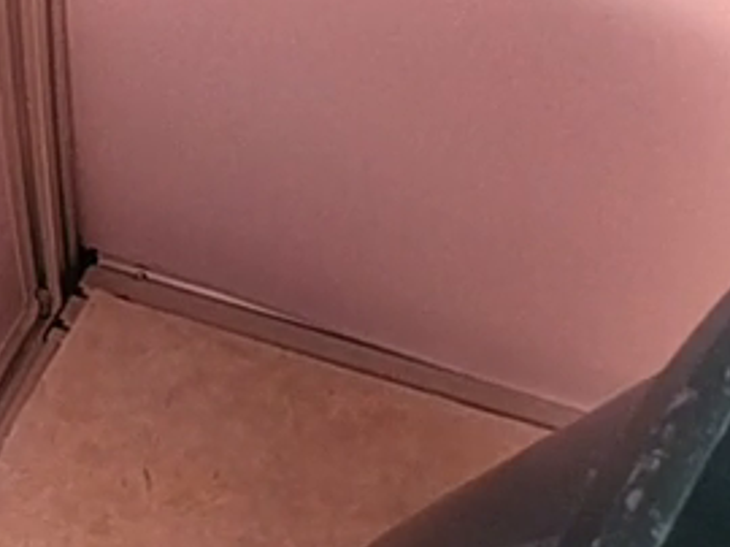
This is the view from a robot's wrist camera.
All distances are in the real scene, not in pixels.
The straight-line distance between point column 409, row 510 and point column 615, row 356 is 0.161 meters.
Along the camera's viewing axis, point column 409, row 510 is 0.537 meters out.
From where the picture was taken, point column 201, row 448 is about 0.547 meters away.
